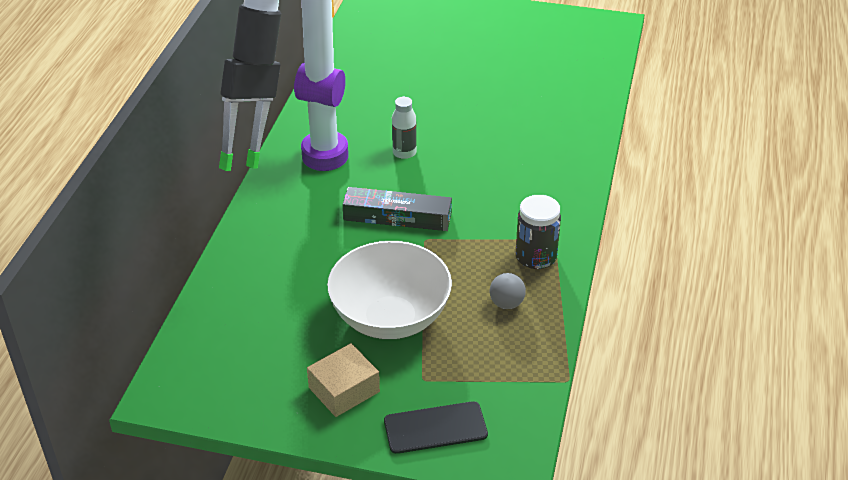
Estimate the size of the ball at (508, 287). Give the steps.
True span ≈ 5.4 cm
Edge pixels: (508, 273), (508, 308)
Span in the image = 308 − 273 = 35 px
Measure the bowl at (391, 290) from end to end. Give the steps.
True span ≈ 18.9 cm
Edge pixels: (328, 290), (450, 290)
Span in the image = 450 − 328 = 122 px
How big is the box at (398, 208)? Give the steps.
True span ≈ 18.2 cm
Edge pixels: (343, 203), (450, 214)
Span in the image = √((450 − 343)² + (214 − 203)²) = 108 px
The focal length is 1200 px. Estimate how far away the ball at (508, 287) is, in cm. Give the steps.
Distance = focal length × true span / span in the image = 1200 × 5.4 / 35 = 185.1 cm
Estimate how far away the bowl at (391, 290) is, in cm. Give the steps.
Distance = focal length × true span / span in the image = 1200 × 18.9 / 122 = 185.9 cm
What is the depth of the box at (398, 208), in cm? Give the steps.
Distance = focal length × true span / span in the image = 1200 × 18.2 / 108 = 202.2 cm
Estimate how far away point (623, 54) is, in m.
2.432
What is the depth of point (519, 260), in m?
1.967
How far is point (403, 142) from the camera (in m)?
2.158
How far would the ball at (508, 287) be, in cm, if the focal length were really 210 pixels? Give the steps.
Distance = focal length × true span / span in the image = 210 × 5.4 / 35 = 32.4 cm
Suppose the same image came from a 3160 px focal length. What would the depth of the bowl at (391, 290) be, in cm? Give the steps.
Distance = focal length × true span / span in the image = 3160 × 18.9 / 122 = 489.5 cm
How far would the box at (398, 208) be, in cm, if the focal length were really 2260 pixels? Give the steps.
Distance = focal length × true span / span in the image = 2260 × 18.2 / 108 = 380.9 cm
